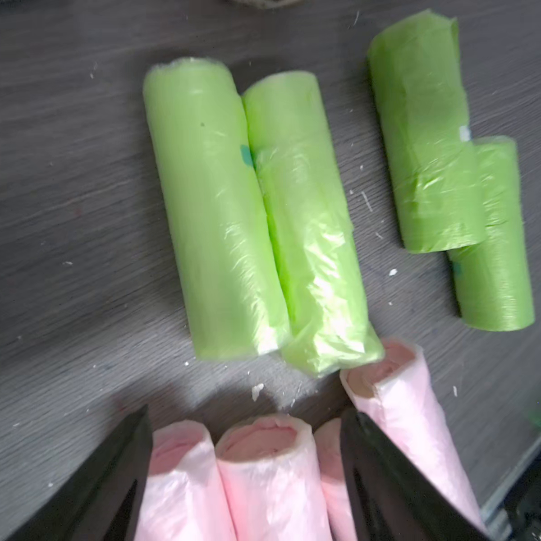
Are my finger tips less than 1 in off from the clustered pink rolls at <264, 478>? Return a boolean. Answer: false
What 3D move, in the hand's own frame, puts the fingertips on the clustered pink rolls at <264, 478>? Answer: right 0.4 in; down 2.6 in; forward 0.9 in
